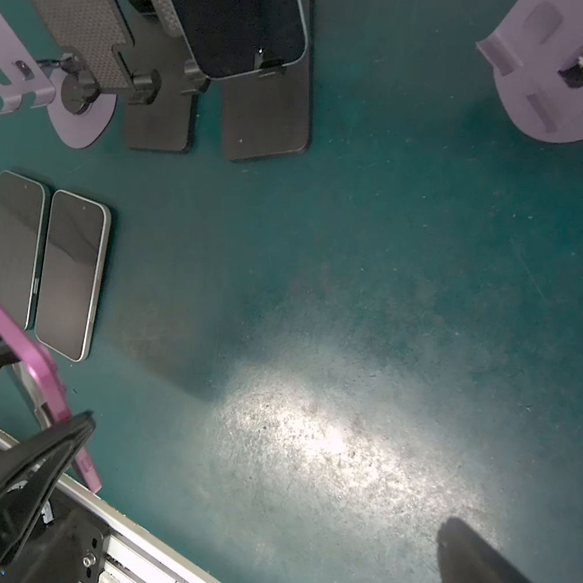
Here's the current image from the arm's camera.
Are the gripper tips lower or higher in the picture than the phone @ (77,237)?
lower
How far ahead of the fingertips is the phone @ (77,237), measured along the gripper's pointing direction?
303 millimetres
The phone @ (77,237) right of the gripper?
no
